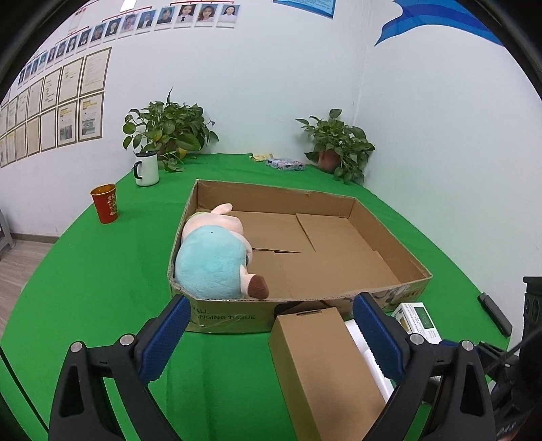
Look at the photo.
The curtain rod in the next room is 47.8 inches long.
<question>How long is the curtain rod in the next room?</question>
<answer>47.8 inches</answer>
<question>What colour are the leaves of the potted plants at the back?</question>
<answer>Green</answer>
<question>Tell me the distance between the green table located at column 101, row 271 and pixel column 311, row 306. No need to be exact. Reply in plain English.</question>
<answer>The green table located at column 101, row 271 and pixel column 311, row 306 are 38 cm apart.</answer>
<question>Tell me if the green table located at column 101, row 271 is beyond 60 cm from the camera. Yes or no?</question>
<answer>no</answer>
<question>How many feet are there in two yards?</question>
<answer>There are six feet in two yards.</answer>
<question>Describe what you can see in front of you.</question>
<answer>A plush toy sits in an open cardboard box on a covered table, with other boxes, cups and potted plants around it and framed papers and portraits on the wall behind.</answer>
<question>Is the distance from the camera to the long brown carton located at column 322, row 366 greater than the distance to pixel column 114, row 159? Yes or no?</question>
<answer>no</answer>
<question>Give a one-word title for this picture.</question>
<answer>Tabletop</answer>
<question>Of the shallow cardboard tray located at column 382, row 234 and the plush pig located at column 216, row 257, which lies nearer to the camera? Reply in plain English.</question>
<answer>The nearer to the camera, of the shallow cardboard tray located at column 382, row 234 and the plush pig located at column 216, row 257, is the plush pig.</answer>
